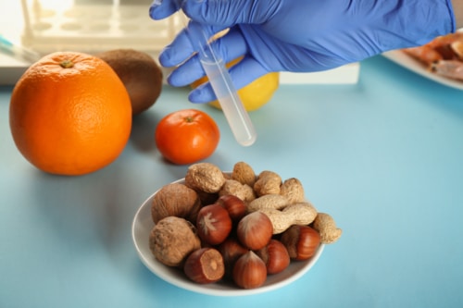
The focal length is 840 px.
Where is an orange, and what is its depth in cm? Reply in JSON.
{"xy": [69, 114], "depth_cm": 59.5}
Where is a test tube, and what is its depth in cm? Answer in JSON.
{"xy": [223, 89], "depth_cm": 58.7}
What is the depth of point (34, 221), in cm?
59.3
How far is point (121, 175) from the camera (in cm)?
64.9
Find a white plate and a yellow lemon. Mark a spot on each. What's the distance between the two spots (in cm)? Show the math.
White plate: at (213, 288), depth ≈ 50.6 cm
Yellow lemon: at (251, 90), depth ≈ 72.2 cm
Offset across the image ≈ 13.9 cm
Depth offset = 72.2 − 50.6 = 21.6 cm
Distance = √(offset across the image² + depth offset²) = √(13.9² + 21.6²) = 25.7 cm
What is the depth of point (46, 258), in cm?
55.9
